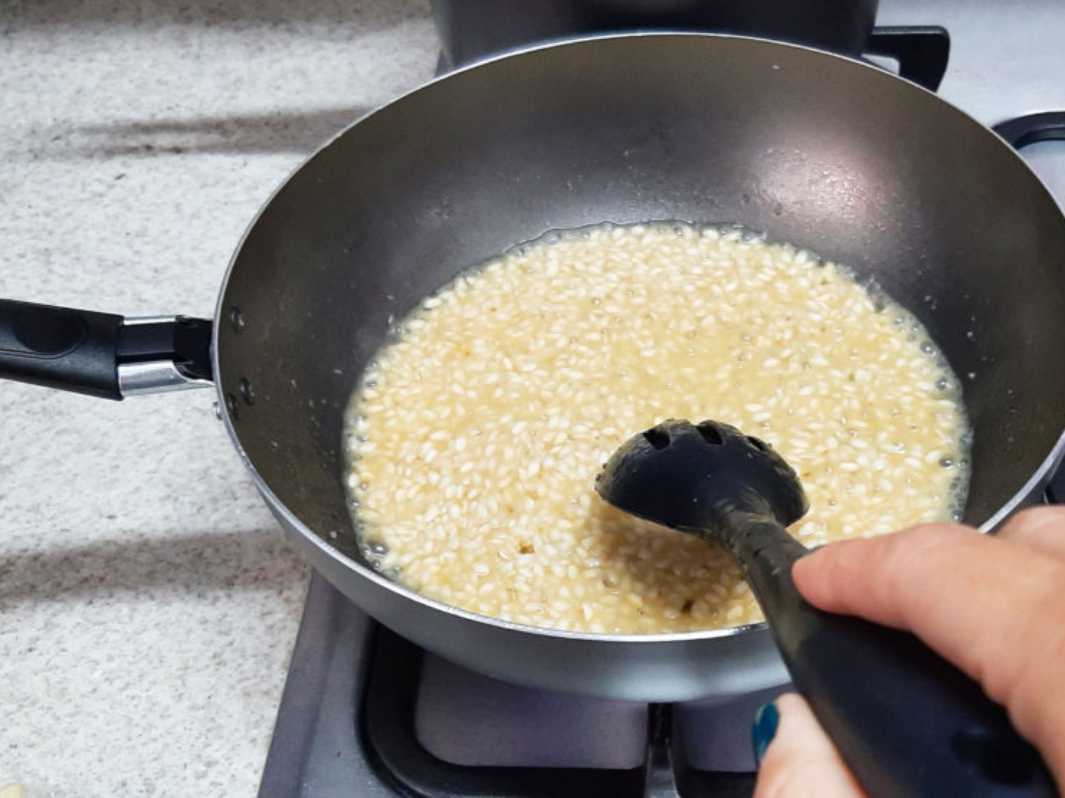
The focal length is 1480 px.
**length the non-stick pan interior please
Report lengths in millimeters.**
Somewhere around 288 mm.

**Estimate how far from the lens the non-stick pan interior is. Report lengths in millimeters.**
Somewhere near 559 mm.

